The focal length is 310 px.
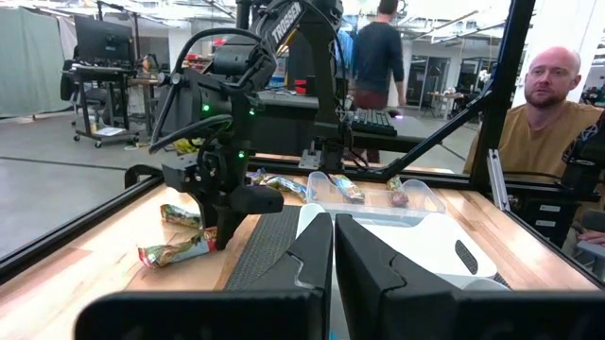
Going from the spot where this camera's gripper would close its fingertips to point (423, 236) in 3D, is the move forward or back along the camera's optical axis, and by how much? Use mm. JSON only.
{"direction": "forward", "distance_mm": 284}

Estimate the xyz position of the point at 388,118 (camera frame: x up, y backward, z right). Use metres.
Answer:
(0.210, -1.177, 0.321)

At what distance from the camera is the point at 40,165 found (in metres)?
2.88

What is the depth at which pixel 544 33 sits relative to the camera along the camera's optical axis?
2.86 metres

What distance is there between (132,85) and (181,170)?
3.86 m

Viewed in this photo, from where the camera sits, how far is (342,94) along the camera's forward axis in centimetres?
70.1

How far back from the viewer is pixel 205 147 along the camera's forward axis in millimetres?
361

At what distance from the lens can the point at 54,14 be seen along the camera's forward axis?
3.58 meters

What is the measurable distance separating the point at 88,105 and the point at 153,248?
4135 millimetres

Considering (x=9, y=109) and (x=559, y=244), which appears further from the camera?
(x=9, y=109)

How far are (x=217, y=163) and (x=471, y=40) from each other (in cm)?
462.8

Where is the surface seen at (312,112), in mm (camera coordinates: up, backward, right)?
(207, -1052, 24)

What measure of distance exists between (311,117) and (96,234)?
0.75 metres

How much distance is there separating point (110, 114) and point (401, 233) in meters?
4.12

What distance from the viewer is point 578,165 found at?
702 millimetres

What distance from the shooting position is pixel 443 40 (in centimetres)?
402.9

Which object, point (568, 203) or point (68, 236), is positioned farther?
point (568, 203)

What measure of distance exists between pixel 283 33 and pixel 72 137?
4426 mm

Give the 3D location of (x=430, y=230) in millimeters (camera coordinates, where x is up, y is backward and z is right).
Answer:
(-75, -394, 162)

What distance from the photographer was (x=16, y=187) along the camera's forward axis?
2.43 metres

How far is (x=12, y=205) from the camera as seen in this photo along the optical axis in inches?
85.46

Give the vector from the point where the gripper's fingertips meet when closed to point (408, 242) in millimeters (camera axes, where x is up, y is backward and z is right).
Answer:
(-70, -282, 123)

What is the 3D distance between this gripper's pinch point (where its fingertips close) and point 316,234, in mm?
25

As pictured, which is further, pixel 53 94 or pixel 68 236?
pixel 53 94

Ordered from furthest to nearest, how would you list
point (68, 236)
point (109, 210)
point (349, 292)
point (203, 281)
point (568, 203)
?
point (568, 203), point (109, 210), point (68, 236), point (203, 281), point (349, 292)

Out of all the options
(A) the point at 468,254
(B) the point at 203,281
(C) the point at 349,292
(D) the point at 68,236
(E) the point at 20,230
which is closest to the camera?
(C) the point at 349,292

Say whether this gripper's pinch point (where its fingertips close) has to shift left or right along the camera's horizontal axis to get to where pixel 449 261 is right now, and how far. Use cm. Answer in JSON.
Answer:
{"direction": "right", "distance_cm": 15.7}
